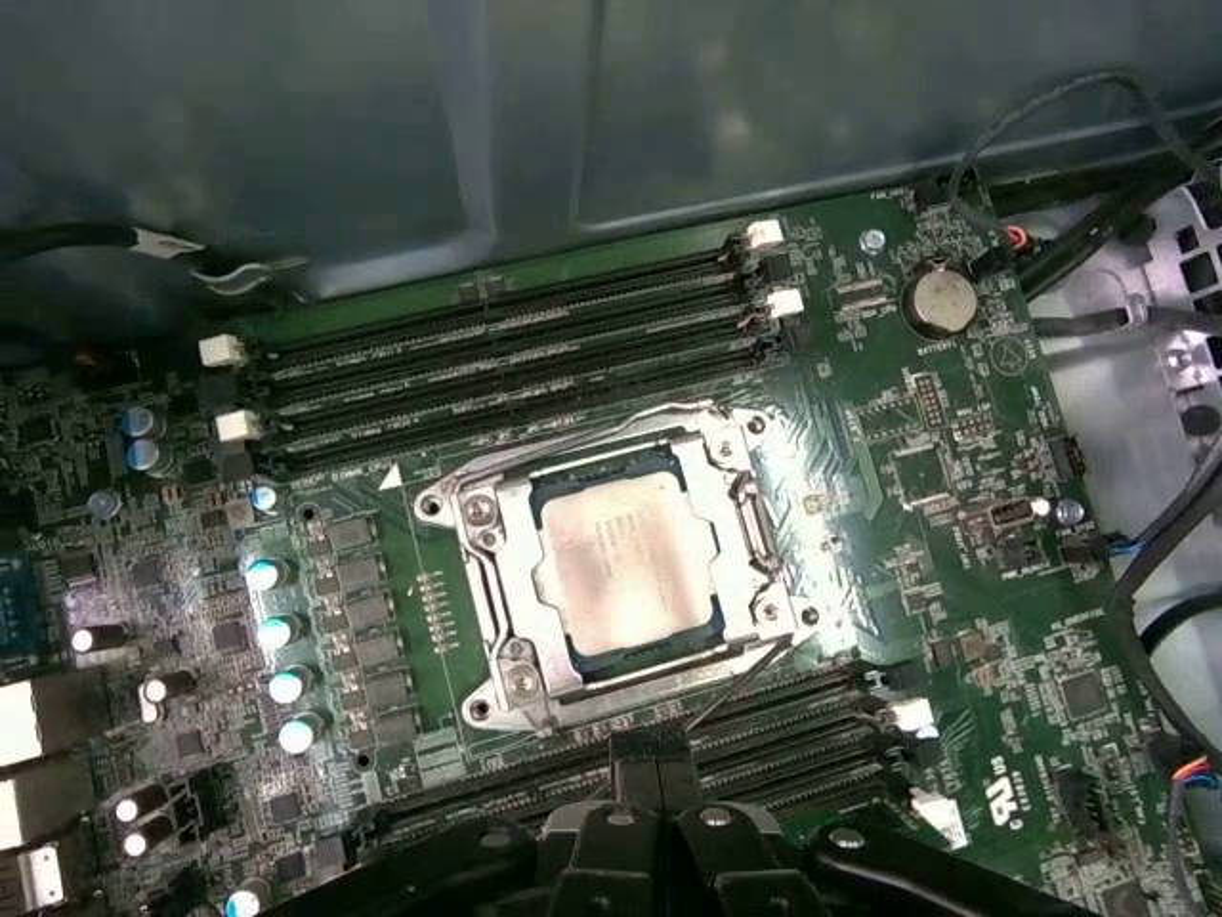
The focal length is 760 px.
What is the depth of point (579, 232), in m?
0.213
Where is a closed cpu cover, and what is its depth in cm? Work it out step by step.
Position in the image: (501, 575)
Endpoints: (473, 598), (773, 530)
Apparent size = sqrt((773 - 473)^2 + (598 - 530)^2) = 308 px
Physical size: about 8.3 cm
Depth = focal length * physical size / apparent size = 760 * 8.3 / 308 = 20.5 cm
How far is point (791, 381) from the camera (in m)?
0.222
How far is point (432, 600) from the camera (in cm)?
20.2
